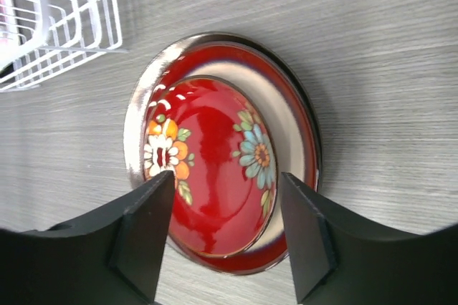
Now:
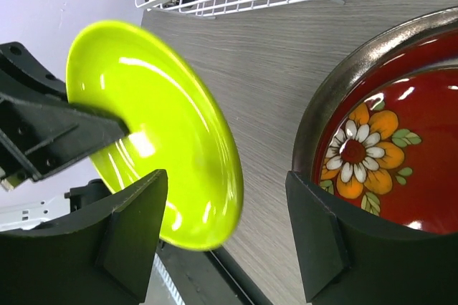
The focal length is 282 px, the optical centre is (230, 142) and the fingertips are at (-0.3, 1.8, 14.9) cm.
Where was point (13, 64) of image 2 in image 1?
out of view
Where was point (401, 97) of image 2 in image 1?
[171, 107]
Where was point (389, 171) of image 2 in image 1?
[184, 160]
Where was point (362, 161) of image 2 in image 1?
[169, 161]
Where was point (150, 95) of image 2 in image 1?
out of view
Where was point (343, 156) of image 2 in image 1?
[158, 162]
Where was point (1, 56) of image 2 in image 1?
out of view
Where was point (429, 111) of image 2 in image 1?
[187, 111]
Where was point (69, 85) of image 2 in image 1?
out of view
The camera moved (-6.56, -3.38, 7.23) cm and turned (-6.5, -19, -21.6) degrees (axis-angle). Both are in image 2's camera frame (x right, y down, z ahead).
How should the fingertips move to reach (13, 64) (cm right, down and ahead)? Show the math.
Match in image 1: out of view, so can't triangulate
Depth by eye ≈ 20.4 cm
Right of the camera ≈ -16.0 cm
Down from the camera ≈ -5.7 cm
From the fingertips = (right, down, depth) - fingertips = (-16.0, -5.7, 20.4) - (-0.3, 1.8, 14.9) = (-15.7, -7.5, 5.5) cm
Between the fingers? no
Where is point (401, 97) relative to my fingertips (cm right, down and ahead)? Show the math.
Match in image 1: (171, 107)
Lens distortion: small
With the camera's turn undone = (171, 107) rotated by (6.5, 19, 21.6) degrees = (287, 73)
Disparity in x = 287 - 401 = -114 px
Pixels from centre = 287 - 230 = 57 px
Depth = (focal length * move right - pixels from centre * move ahead) / disparity = (282 * (-6.56) - 57 * 7.23) / (-114) = (-1849.92 - 412.11) / (-114) = -2262.03 / (-114) = 19.8 cm
Right of the camera ≈ 12.2 cm
Down from the camera ≈ -3.2 cm
From the fingertips = (right, down, depth) - fingertips = (12.2, -3.2, 19.8) - (-0.3, 1.8, 14.9) = (12.5, -5.0, 4.9) cm
Between the fingers? no
